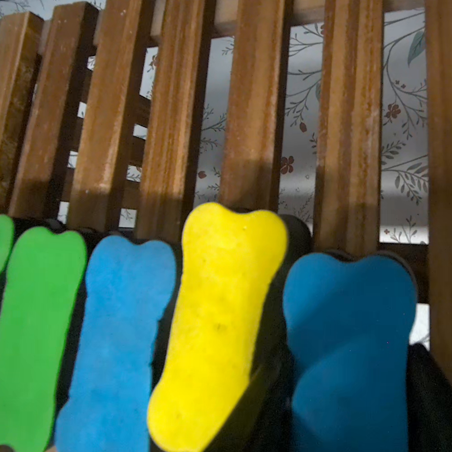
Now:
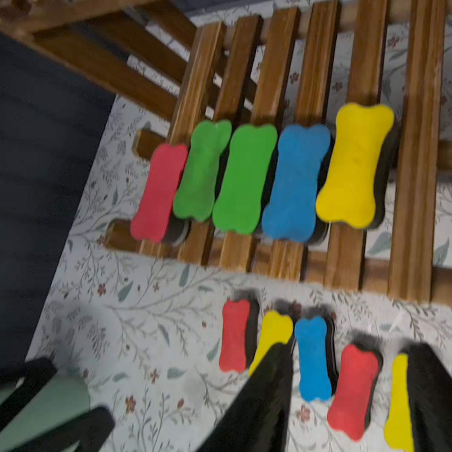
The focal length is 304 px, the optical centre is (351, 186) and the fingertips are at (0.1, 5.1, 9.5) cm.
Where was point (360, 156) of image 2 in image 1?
[226, 319]
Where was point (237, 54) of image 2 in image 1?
[51, 73]
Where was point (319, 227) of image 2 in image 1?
out of view
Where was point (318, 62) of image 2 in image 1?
[177, 94]
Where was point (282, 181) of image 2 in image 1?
[91, 354]
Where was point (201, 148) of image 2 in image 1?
out of view
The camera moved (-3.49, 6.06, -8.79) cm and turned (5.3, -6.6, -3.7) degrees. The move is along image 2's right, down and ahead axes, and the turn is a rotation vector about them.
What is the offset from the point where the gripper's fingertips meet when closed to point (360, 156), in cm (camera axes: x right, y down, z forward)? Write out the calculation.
Same point in image 1: (226, 319)
Lens distortion: small
Corrected for the turn = (226, 319) rotated by (-5.3, 6.6, 3.7) degrees = (252, 340)
Parallax in y = 340 - 156 = 184 px
Pixels from centre = 340 - 186 = 154 px
Depth = (focal length × move down - pixels from centre × move ahead) / parallax = (304 × 6.06 - 154 × (-8.79)) / 184 = (1842.24 - (-1353.66)) / 184 = 3195.9 / 184 = 17.4 cm
Right of the camera = (x - centre x) × depth / focal length = (360 - 351) × 17.4 / 304 = 0.5 cm
Down from the camera = (y - centre y) × depth / focal length = (156 - 186) × 17.4 / 304 = -1.7 cm
From the fingertips = (right, down, depth) - fingertips = (0.5, -1.7, 17.4) - (0.1, 5.1, 9.5) = (0.4, -6.8, 7.9) cm
If I closed now, would that point be between the fingertips? no
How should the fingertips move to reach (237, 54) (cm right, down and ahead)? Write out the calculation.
Same point in image 1: (51, 73)
Lens distortion: small
Corrected for the turn = (51, 73) rotated by (-5.3, 6.6, 3.7) degrees = (126, 97)
Parallax in x = 126 - 237 = -111 px
Pixels from centre = 126 - 351 = -225 px
Depth = (focal length × move right - pixels from centre × move ahead) / parallax = (304 × (-3.49) - (-225) × (-8.79)) / (-111) = (-1060.96 - 1977.75) / (-111) = -3038.71 / (-111) = 27.4 cm
Right of the camera ≈ -10.3 cm
Down from the camera ≈ -11.1 cm
From the fingertips = (right, down, depth) - fingertips = (-10.3, -11.1, 27.4) - (0.1, 5.1, 9.5) = (-10.4, -16.2, 17.9) cm
If I closed now, would that point be between the fingertips? no
